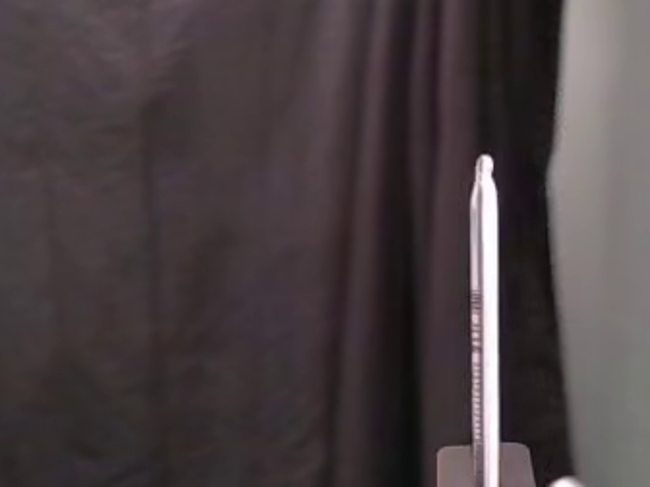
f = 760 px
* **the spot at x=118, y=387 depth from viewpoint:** 1.34 m
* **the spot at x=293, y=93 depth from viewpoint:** 1.23 m
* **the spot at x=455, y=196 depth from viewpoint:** 0.97 m
